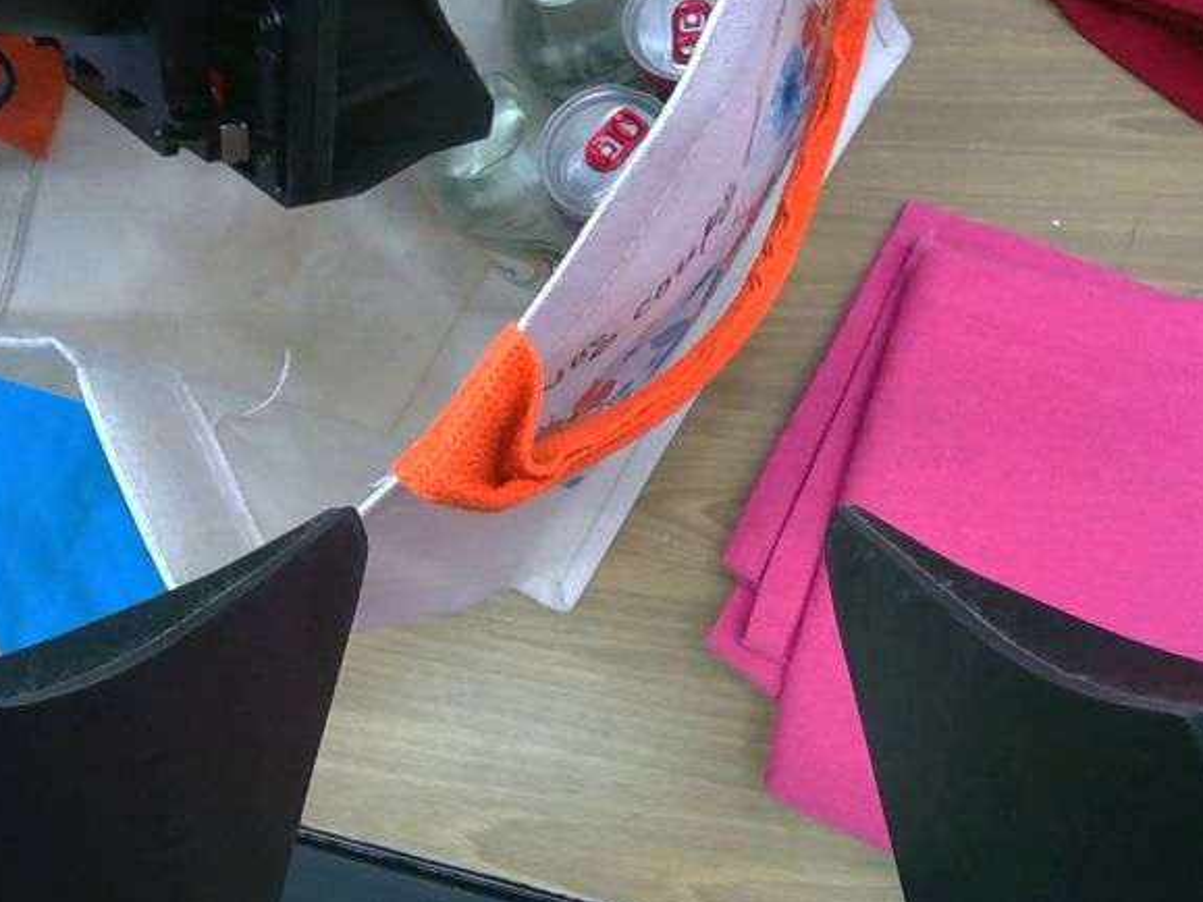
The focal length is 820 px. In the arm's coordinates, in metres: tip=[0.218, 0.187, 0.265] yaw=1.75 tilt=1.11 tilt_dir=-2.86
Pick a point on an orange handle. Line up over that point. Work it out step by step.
Orange handle: at (480, 458)
Going straight down, the gripper lands at: (724, 576)
Error right in the image ≈ -0.025 m
Error up in the image ≈ 0.016 m
Image right, in the arm's axes = (cos(yaw), sin(yaw)) = (cos(1.75), sin(1.75)) = (-0.178, 0.984)
Image up, in the arm's axes = (-sin(yaw), cos(yaw)) = (-0.984, -0.178)
Move = error right × image right + error up × image up = -0.025 × (-0.178, 0.984) + 0.016 × (-0.984, -0.178) = (-0.011, -0.027) m
Goal = tip + move = (0.218, 0.187) + (-0.011, -0.027) = (0.207, 0.160) m
Length of the move = √((-0.011)² + (-0.027)²) = 0.029 m
Already lined up (within 0.02 m)? 0.029 ≥ 0.02, so no
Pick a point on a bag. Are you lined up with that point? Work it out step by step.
Bag: at (258, 352)
Going straight down, the gripper lands at: (724, 576)
Error right in the image ≈ -0.166 m
Error up in the image ≈ 0.086 m
Image right, in the arm's axes = (cos(yaw), sin(yaw)) = (cos(1.75), sin(1.75)) = (-0.178, 0.984)
Image up, in the arm's axes = (-sin(yaw), cos(yaw)) = (-0.984, -0.178)
Move = error right × image right + error up × image up = -0.166 × (-0.178, 0.984) + 0.086 × (-0.984, -0.178) = (-0.055, -0.179) m
Goal = tip + move = (0.218, 0.187) + (-0.055, -0.179) = (0.163, 0.008) m
Length of the move = √((-0.055)² + (-0.179)²) = 0.187 m
Lined up (within 0.02 m)? 0.187 ≥ 0.02, so no
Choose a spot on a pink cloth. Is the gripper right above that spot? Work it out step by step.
Pink cloth: at (1062, 425)
Going straight down, the gripper lands at: (724, 576)
Error right in the image ≈ 0.148 m
Error up in the image ≈ 0.058 m
Image right, in the arm's axes = (cos(yaw), sin(yaw)) = (cos(1.75), sin(1.75)) = (-0.178, 0.984)
Image up, in the arm's axes = (-sin(yaw), cos(yaw)) = (-0.984, -0.178)
Move = error right × image right + error up × image up = 0.148 × (-0.178, 0.984) + 0.058 × (-0.984, -0.178) = (-0.083, 0.135) m
Goal = tip + move = (0.218, 0.187) + (-0.083, 0.135) = (0.135, 0.322) m
Length of the move = √((-0.083)² + 0.135²) = 0.158 m
Lined up (within 0.02 m)? 0.158 ≥ 0.02, so no
